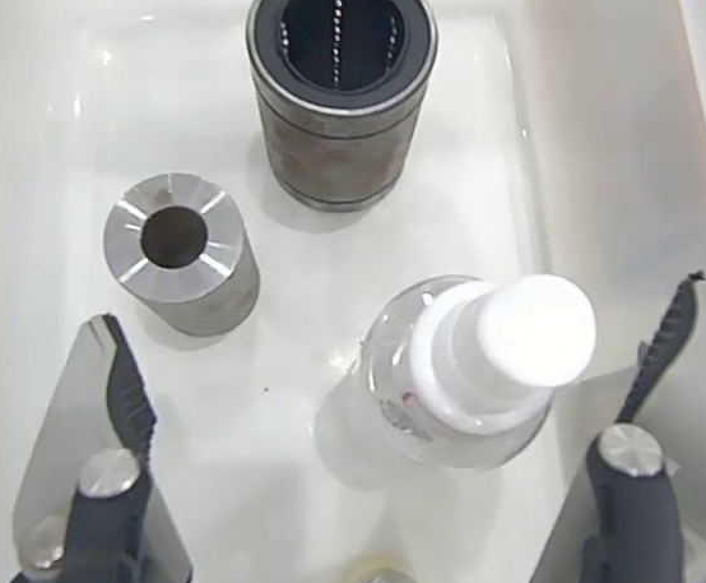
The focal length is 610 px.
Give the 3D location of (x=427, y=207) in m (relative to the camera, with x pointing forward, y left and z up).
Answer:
(0.228, -0.027, 0.032)

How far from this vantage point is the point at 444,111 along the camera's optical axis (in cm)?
23.7

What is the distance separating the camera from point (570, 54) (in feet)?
0.672

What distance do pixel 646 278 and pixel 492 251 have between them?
0.232 feet

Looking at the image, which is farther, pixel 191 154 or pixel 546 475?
pixel 191 154

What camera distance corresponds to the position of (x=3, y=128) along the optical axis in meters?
0.199

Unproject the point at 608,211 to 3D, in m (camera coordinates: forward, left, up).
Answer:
(0.183, -0.078, 0.025)

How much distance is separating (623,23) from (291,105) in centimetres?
9.7

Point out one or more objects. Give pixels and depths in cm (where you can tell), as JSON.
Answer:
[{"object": "dark ribbed bearing sleeve", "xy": [340, 88]}, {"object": "white cap", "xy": [479, 383]}, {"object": "short steel bushing", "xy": [179, 273], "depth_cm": 16.7}]

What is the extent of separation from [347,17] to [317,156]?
41mm

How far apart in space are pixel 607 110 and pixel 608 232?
0.122 feet

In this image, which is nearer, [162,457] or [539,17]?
[162,457]

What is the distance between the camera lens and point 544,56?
23.1 centimetres

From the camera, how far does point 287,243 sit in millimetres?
223

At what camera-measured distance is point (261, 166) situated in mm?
229

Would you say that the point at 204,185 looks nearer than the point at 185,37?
Yes

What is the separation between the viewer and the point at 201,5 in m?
0.238

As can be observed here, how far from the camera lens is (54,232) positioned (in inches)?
8.67
